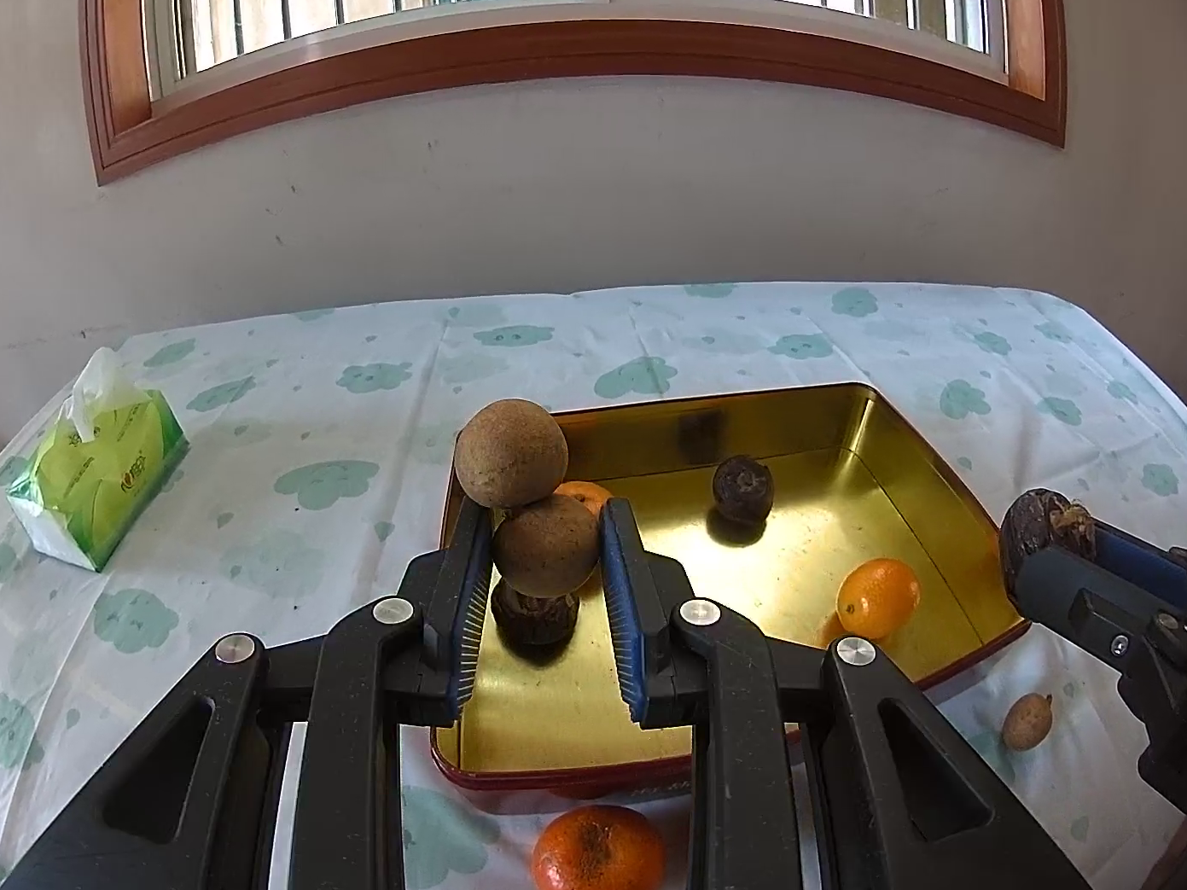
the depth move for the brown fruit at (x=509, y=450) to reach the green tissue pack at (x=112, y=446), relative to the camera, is farther
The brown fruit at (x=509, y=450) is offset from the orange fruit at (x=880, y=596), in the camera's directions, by 14.6 cm to the left, 7.6 cm up and 6.3 cm back.
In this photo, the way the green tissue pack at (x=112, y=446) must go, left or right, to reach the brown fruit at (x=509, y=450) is right.
